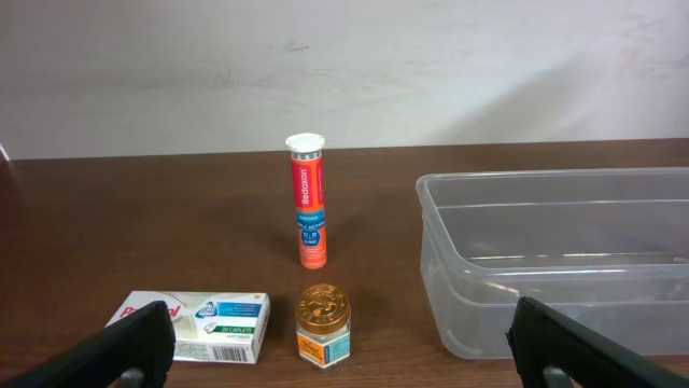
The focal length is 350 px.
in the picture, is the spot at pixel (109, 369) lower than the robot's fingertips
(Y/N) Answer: Y
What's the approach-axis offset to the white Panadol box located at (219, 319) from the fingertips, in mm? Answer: 126 mm
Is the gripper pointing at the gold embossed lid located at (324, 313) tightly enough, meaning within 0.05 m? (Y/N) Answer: N
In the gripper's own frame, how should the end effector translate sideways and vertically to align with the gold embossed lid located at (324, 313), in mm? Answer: left by 14 mm; down by 110 mm
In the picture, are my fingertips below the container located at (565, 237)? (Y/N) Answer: Y
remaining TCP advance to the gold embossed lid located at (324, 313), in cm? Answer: 11.3 cm
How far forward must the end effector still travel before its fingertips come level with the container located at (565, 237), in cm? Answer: 22.8 cm
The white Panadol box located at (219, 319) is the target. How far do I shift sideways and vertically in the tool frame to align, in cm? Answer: left by 9.6 cm; down by 13.1 cm
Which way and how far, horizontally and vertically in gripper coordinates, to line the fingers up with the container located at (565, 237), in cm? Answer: right by 22.5 cm; down by 12.3 cm
